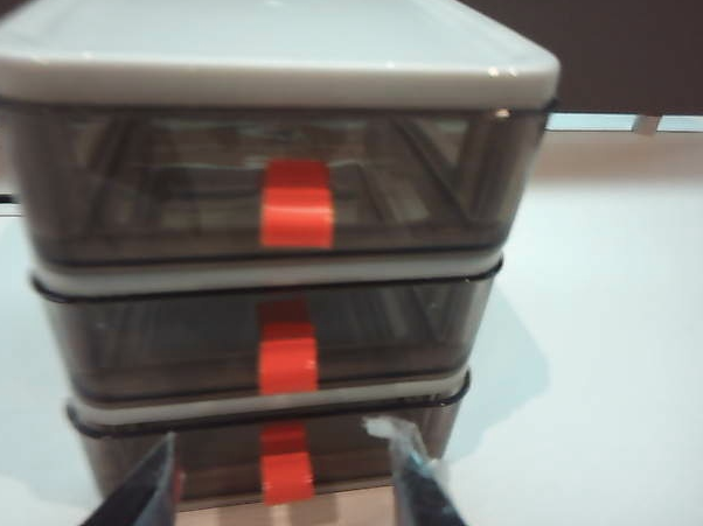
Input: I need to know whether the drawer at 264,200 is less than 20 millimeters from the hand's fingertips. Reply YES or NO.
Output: NO
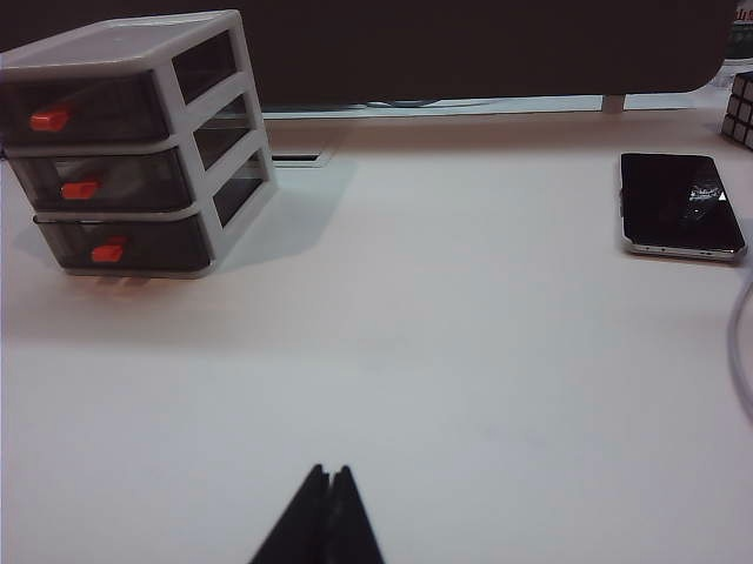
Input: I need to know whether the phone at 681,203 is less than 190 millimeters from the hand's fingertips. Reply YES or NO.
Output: NO
